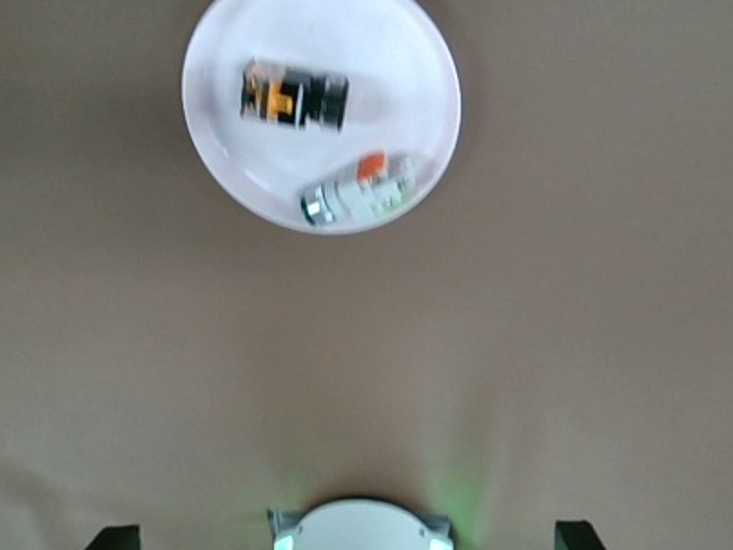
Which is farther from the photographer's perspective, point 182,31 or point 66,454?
point 66,454

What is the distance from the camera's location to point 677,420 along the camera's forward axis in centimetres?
61.8

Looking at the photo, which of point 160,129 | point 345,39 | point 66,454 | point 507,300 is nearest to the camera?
point 345,39

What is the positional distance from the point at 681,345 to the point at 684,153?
0.575 ft

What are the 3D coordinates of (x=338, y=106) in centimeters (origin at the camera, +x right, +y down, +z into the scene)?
(-1.8, -10.8, 45.0)

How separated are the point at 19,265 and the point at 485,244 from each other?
0.38 meters

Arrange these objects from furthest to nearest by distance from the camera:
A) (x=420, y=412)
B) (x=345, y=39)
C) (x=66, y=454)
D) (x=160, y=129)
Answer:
(x=66, y=454) > (x=420, y=412) > (x=160, y=129) > (x=345, y=39)

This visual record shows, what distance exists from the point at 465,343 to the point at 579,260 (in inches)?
4.67

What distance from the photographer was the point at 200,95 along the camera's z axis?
47.6cm

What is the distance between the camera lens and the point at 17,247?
56.7 cm

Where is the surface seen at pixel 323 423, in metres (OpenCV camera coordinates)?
(-0.039, 0.138, 0.651)

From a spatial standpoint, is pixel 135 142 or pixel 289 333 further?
pixel 289 333

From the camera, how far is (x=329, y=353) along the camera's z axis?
1.982 feet

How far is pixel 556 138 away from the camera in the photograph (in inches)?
19.00

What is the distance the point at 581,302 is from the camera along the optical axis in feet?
1.82

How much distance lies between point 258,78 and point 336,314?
21.2 cm

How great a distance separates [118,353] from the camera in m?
0.62

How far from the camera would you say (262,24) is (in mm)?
453

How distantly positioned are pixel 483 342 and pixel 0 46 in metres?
0.42

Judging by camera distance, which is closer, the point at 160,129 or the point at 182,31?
the point at 182,31

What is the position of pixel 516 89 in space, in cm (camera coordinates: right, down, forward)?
(10.0, -12.4, 46.7)

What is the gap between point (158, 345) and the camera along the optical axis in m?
0.61

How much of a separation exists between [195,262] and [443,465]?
0.30m
